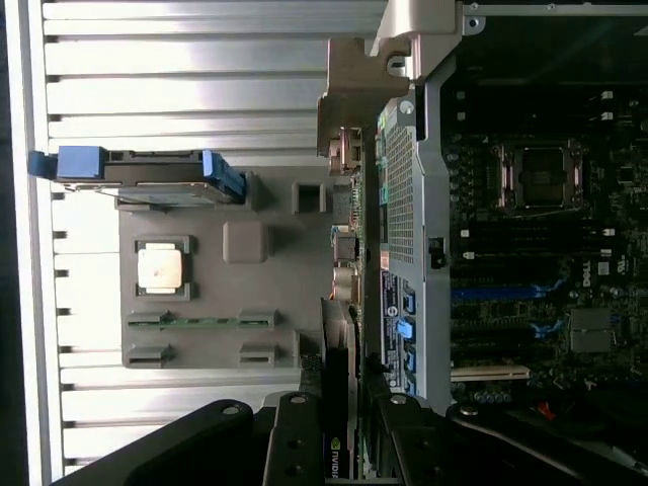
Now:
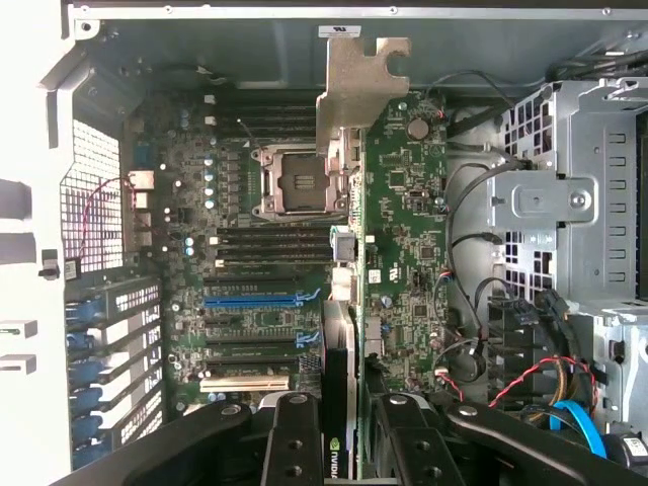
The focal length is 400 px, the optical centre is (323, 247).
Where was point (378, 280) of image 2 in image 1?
[606, 273]
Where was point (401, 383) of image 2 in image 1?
[626, 371]
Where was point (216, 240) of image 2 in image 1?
[467, 233]
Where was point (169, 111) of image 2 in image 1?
hidden
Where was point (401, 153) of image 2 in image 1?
[630, 149]
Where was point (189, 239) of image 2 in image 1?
hidden
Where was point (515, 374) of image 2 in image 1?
out of view
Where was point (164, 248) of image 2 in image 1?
hidden
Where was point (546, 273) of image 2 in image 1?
out of view
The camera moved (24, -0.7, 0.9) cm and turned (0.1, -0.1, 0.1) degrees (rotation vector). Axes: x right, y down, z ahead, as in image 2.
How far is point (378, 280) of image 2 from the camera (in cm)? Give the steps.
In image 1: (606, 273)
Lens distortion: small
Without the rotation = (606, 273) rotated by (-0.1, 0.1, -0.1) degrees = (607, 273)
Shift in x = 607 - 378 = 229 px
Pixels from centre = 607 - 323 = 284 px
Depth = (focal length * move right - pixels from centre * move ahead) / shift = (400 * 24 - 284 * 0.9) / 229 = (9600 - 255.6) / 229 = 9344.4 / 229 = 40.8 cm
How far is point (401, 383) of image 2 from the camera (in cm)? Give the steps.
In image 1: (626, 371)
Lens distortion: small
Without the rotation = (626, 371) rotated by (-0.1, 0.1, -0.1) degrees = (627, 371)
Shift in x = 627 - 401 = 226 px
Pixels from centre = 627 - 323 = 304 px
Depth = (focal length * move right - pixels from centre * move ahead) / shift = (400 * 24 - 304 * 0.9) / 226 = (9600 - 273.6) / 226 = 9326.4 / 226 = 41.3 cm
